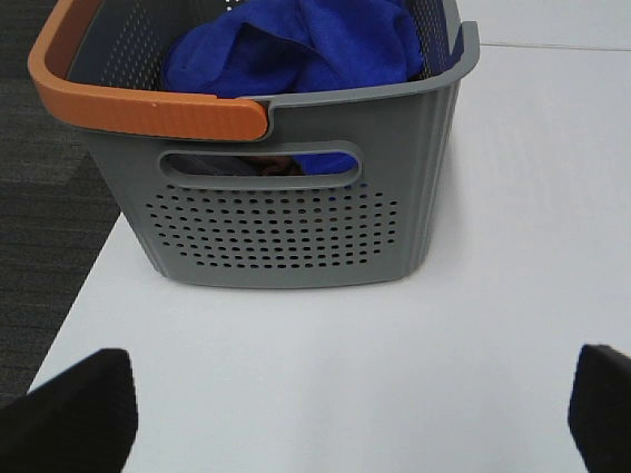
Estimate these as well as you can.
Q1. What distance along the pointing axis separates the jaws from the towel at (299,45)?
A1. 42.2 cm.

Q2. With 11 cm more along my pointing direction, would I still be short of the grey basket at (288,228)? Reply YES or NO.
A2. YES.

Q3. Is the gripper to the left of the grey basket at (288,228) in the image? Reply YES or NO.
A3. NO.

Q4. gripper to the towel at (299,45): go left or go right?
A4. Left.

